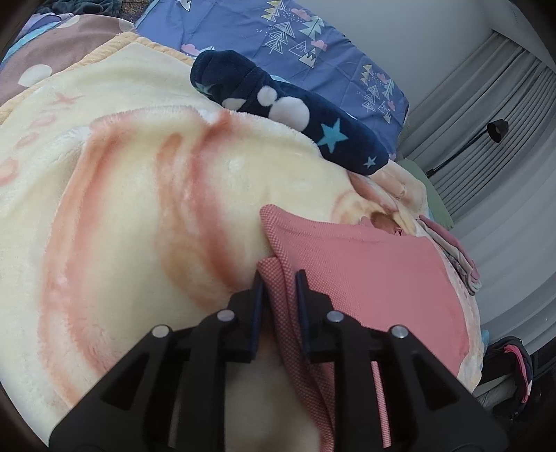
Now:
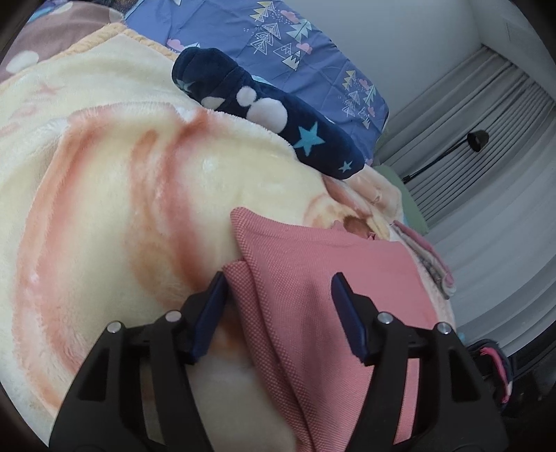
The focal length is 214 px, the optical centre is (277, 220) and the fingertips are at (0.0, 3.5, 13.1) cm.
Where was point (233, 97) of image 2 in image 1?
[254, 97]
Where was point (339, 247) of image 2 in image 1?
[367, 242]
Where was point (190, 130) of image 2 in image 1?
[214, 131]
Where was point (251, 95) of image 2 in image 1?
[271, 94]
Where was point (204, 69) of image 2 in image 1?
[222, 71]
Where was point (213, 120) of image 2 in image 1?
[236, 120]
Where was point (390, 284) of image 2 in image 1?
[418, 280]
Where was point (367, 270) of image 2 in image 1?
[396, 265]
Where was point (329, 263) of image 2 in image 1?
[358, 258]
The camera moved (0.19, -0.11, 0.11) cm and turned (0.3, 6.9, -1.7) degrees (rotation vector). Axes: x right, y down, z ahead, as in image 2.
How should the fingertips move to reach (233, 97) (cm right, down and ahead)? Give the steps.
Match in image 1: (254, 97)
Lens distortion: too large to triangulate
Estimated depth: about 25.2 cm
Right of the camera: about -6.0 cm
Down from the camera: about -16.8 cm
From the fingertips = (right, down, depth) - fingertips = (-6.0, -16.8, 25.2) - (0.0, 3.5, 13.1) = (-6.0, -20.3, 12.1) cm
Between the fingers? no
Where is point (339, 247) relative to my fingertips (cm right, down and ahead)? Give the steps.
Match in image 1: (367, 242)
Lens distortion: small
With the camera's turn undone = (367, 242) rotated by (-0.3, -6.9, 1.7) degrees = (337, 244)
Parallax in y = 244 - 247 = -3 px, too small to triangulate
Estimated depth: about 20.3 cm
Right of the camera: about 6.1 cm
Down from the camera: about 2.6 cm
From the fingertips = (right, down, depth) - fingertips = (6.1, 2.6, 20.3) - (0.0, 3.5, 13.1) = (6.1, -0.9, 7.2) cm
Between the fingers? no
